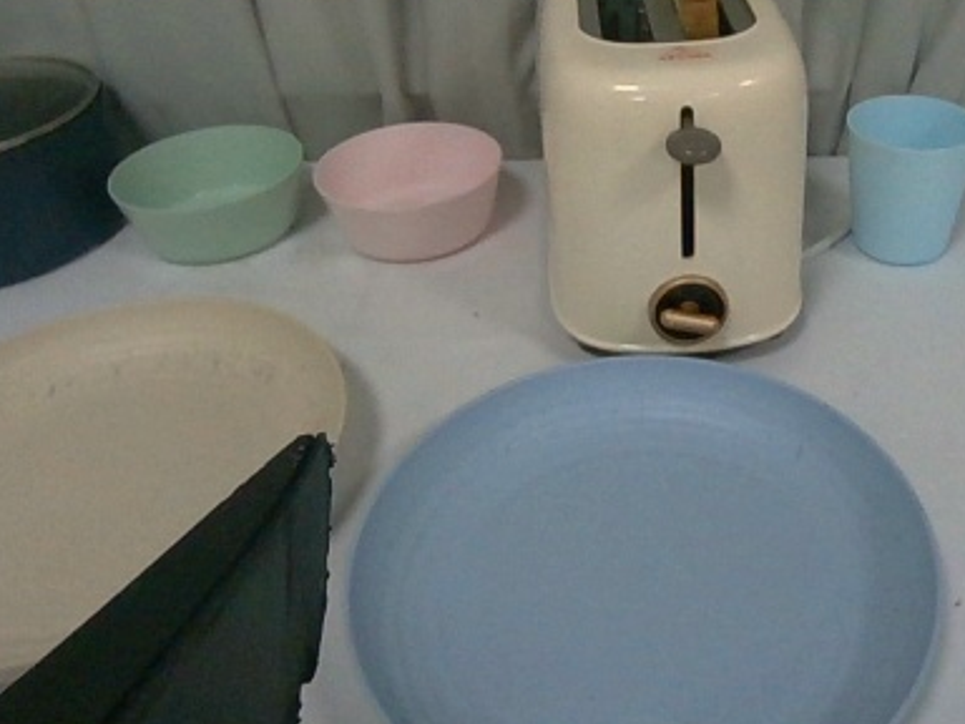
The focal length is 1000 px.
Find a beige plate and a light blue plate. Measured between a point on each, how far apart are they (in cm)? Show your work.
Beige plate: at (56, 468), depth: about 46.0 cm
Light blue plate: at (644, 579), depth: about 39.9 cm
Difference across the image: about 27.2 cm
Depth difference = 46.0 - 39.9 = 6.1 cm
Straight-line distance = sqrt(difference across the image^2 + depth difference^2) = sqrt(27.2^2 + 6.1^2) = 27.9 cm
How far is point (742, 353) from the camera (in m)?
0.53
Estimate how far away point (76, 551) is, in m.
0.42
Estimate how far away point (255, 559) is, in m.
0.08
